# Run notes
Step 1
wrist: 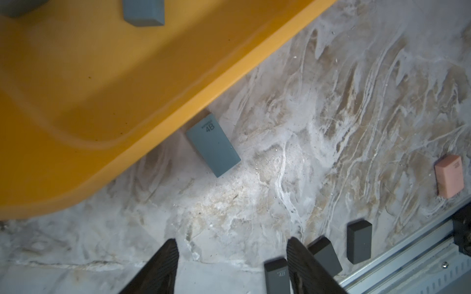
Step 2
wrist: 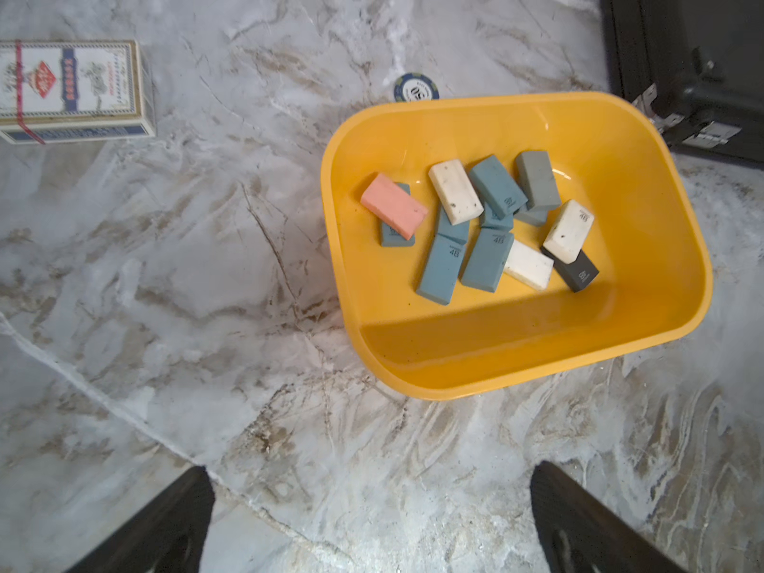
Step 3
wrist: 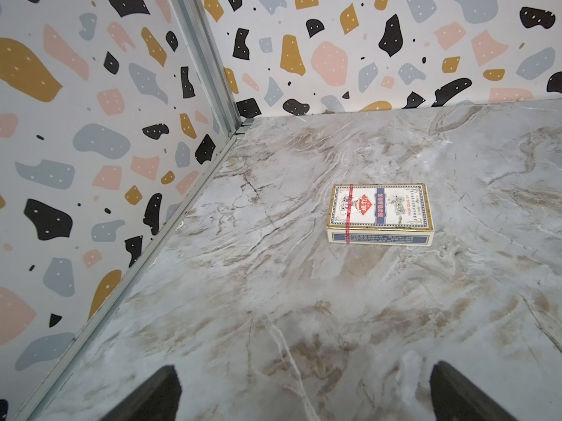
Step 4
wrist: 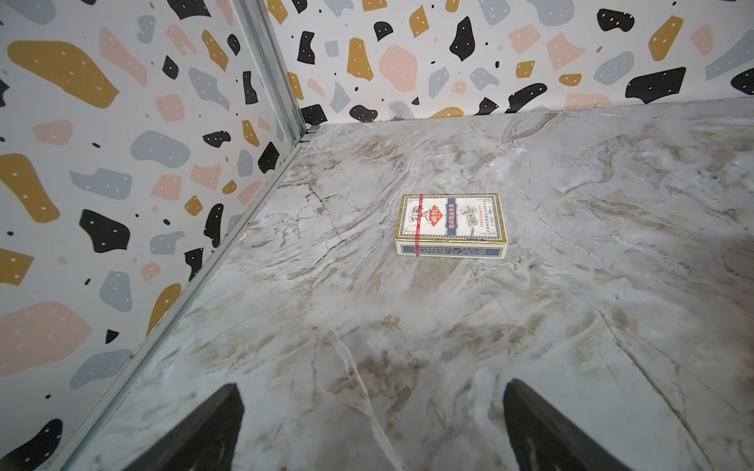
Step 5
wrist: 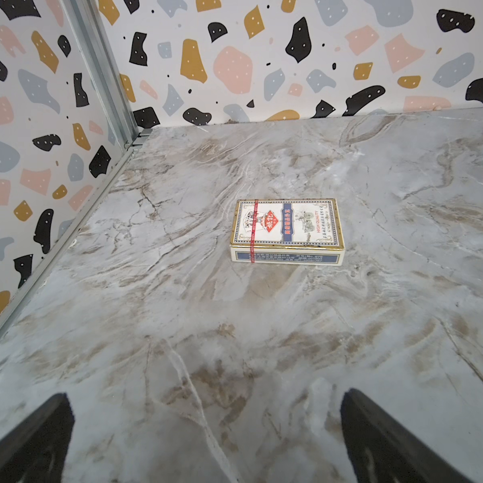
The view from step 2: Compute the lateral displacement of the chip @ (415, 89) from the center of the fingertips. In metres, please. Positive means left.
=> -0.038
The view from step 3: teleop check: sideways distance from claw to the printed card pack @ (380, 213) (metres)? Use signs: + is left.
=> -0.066
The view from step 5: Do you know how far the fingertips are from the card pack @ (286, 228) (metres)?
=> 0.161
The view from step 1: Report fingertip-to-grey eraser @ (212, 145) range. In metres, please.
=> 0.070
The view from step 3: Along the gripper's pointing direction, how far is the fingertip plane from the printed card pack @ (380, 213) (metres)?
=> 0.145
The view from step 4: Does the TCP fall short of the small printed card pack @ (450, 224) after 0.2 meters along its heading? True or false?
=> False
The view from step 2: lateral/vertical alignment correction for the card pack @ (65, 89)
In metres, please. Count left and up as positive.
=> 0.200, 0.107
